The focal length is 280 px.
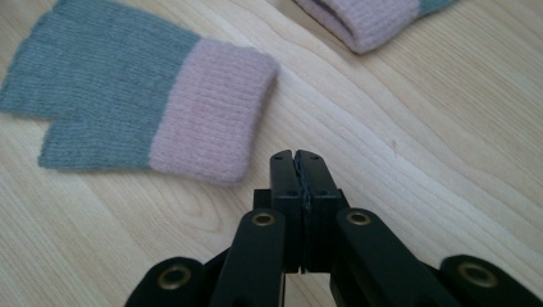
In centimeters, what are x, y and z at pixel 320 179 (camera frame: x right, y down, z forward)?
(1.5, 0.8, 8.5)

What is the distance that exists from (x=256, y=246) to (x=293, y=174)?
1.35 inches

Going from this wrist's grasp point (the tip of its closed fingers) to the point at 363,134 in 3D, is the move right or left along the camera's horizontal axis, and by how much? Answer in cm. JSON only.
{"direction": "right", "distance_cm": 4.5}

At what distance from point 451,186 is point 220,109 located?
0.136 meters

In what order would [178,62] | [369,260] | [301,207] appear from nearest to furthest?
[369,260], [301,207], [178,62]

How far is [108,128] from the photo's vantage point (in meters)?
0.156

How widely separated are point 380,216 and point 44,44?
22.4 centimetres

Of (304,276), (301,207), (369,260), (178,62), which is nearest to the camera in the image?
(369,260)

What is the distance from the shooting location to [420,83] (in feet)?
0.557

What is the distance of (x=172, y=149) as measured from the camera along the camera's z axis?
0.149 metres

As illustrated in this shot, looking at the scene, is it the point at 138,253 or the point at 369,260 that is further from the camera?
the point at 138,253

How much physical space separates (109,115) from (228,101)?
69mm

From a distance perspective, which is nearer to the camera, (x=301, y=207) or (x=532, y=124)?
(x=301, y=207)

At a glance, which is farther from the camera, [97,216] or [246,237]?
[97,216]

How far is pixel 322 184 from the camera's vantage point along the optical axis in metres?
0.082

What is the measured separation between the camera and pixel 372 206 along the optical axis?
0.499ft

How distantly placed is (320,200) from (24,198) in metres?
0.170

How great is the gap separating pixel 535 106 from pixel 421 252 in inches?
4.50

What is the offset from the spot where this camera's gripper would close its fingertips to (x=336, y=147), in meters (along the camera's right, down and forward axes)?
(0.029, -0.010, 0.048)

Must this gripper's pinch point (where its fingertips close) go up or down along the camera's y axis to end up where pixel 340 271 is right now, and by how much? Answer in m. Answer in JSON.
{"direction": "down", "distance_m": 0.023}

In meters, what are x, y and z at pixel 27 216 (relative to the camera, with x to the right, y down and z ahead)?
(-0.133, 0.035, 0.151)

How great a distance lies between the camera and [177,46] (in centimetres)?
16.8

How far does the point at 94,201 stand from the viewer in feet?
0.502

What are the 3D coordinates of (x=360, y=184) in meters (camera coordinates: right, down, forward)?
(0.050, 0.018, 0.155)

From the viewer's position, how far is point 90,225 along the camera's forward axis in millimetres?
150

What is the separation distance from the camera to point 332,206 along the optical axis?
76 mm

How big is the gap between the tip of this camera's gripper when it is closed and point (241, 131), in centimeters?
5.0
